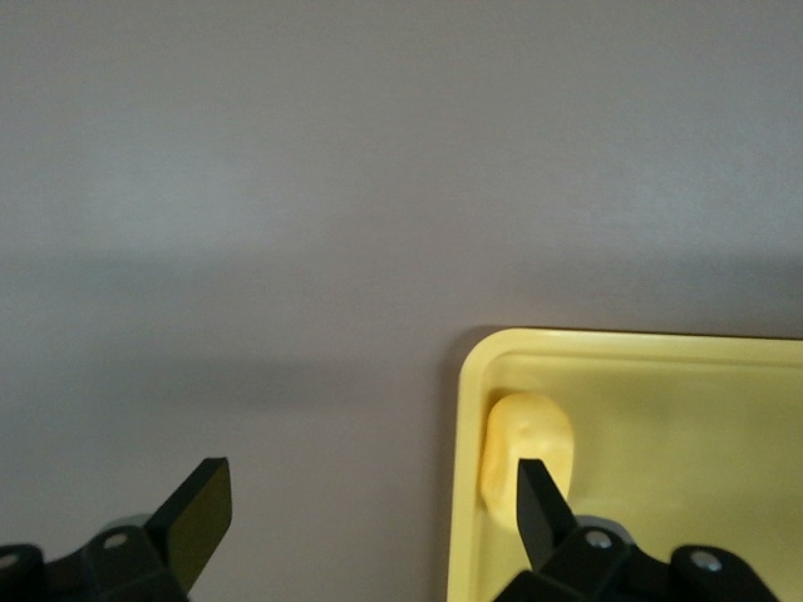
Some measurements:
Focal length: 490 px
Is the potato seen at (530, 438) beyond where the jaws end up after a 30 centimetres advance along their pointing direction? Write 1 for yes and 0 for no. 0
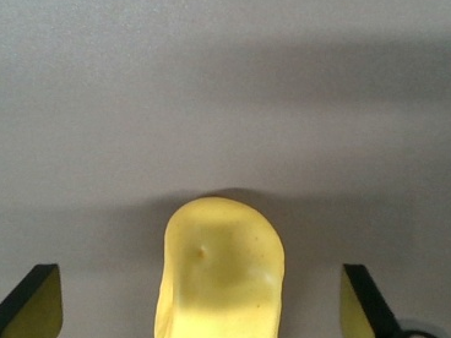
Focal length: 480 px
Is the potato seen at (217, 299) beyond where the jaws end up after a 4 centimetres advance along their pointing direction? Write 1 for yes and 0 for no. 0
